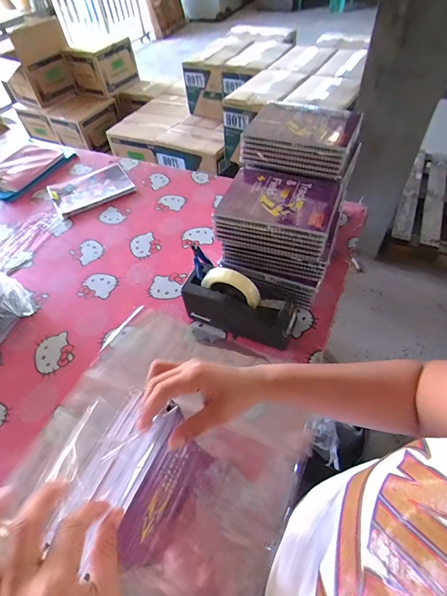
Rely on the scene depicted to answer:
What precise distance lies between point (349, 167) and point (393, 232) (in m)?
1.165

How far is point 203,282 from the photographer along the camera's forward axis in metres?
0.567

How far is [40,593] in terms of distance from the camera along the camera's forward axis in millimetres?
176

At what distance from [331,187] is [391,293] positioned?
1.225 m

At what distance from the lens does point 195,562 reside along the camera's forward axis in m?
0.474

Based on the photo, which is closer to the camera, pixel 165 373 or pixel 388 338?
pixel 165 373

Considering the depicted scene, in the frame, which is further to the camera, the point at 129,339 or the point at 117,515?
the point at 129,339

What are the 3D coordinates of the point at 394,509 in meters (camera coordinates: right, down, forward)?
(0.115, 0.142, 0.218)

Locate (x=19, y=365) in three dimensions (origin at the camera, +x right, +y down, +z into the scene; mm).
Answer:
(-382, 127, 607)

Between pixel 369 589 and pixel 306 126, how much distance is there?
0.661 m

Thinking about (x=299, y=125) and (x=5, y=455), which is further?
(x=299, y=125)

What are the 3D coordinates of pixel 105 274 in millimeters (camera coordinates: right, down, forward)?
(-270, -55, 738)

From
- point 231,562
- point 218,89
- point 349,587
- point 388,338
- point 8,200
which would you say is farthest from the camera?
point 218,89

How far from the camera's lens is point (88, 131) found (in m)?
2.366

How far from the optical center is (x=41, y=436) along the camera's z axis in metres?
0.521

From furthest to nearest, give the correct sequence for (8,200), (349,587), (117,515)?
(8,200) > (117,515) > (349,587)

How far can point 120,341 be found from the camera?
2.060ft

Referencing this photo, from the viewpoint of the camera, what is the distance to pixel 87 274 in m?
0.746

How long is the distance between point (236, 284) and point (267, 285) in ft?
0.389

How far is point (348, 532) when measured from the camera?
0.237 meters

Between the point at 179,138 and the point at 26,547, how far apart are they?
6.987 ft

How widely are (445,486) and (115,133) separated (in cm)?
238.8

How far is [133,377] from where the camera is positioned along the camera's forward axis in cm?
59.9
